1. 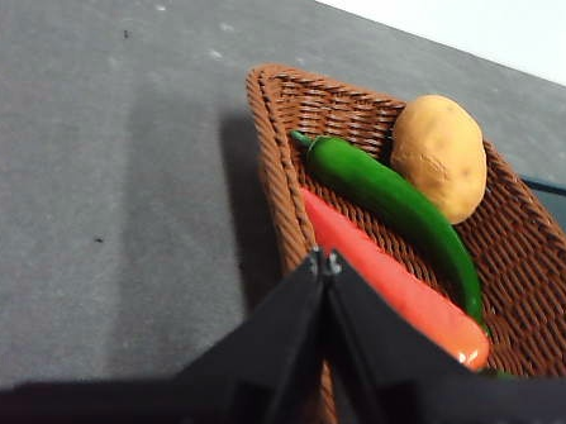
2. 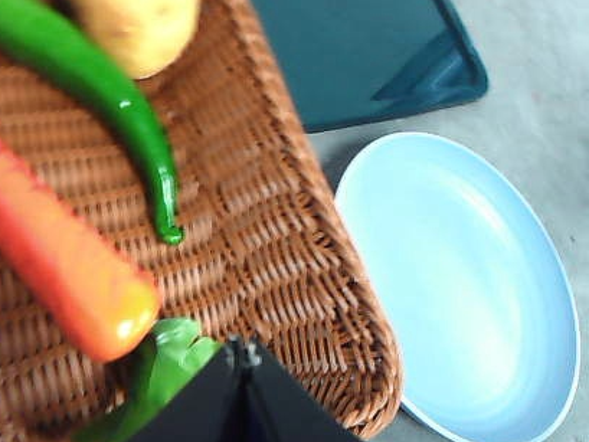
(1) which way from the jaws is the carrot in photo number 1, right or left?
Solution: right
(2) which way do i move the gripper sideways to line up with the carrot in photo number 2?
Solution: left
